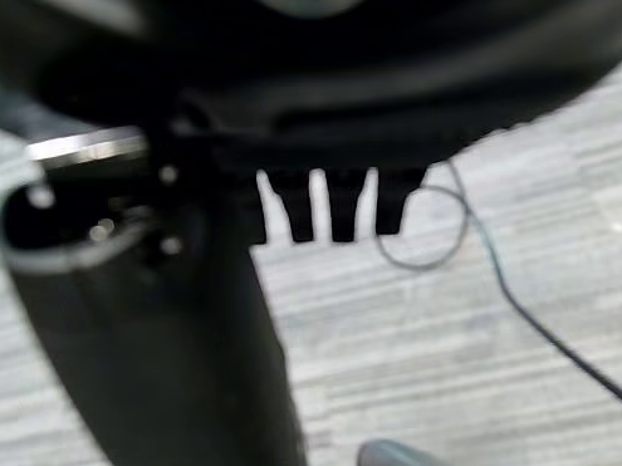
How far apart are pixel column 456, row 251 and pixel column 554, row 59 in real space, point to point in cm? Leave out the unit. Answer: 62.8
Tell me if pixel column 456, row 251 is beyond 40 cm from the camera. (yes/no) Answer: Yes.
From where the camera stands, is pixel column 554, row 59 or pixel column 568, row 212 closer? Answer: pixel column 554, row 59
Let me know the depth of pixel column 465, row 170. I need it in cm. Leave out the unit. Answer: 67.3
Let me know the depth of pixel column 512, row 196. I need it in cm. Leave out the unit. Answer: 63.7
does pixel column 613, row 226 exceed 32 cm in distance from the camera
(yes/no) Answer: Yes.
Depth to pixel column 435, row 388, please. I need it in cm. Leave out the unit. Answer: 57.8
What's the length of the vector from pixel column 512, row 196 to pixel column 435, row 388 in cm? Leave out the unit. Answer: 35.1
